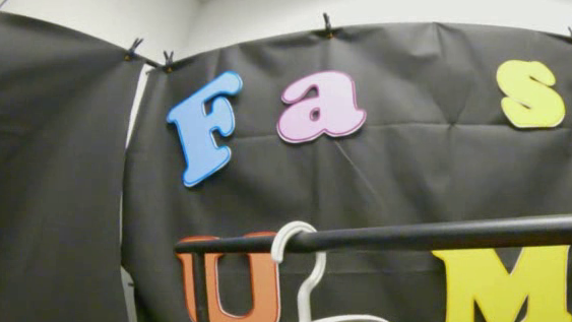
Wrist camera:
Prompt: From this vantage point, how far off is the black rail at (490,231)?
Response: 5 in

Prompt: From this vantage point, how far off is the point at (473,244)?
A. 6 in
B. 3 in
C. 9 in
D. 2 in
Response: A. 6 in

Prompt: From this vantage point, how far off is the point at (533,175)?
A. 61 in
B. 104 in
C. 36 in
D. 21 in
Response: D. 21 in

Prompt: From this vantage point, how far off is the point at (345,81)?
A. 48 in
B. 30 in
C. 19 in
D. 12 in
Response: B. 30 in

Prompt: From this vantage point, how far off is the point at (273,315)?
A. 12 in
B. 24 in
C. 6 in
D. 50 in
Response: B. 24 in

Prompt: From this vantage point, how far off is the point at (275,140)?
A. 60 in
B. 42 in
C. 30 in
D. 84 in
Response: C. 30 in

Prompt: Quick one: depth of the point at (508,320)?
A. 36 in
B. 8 in
C. 4 in
D. 17 in
Response: D. 17 in

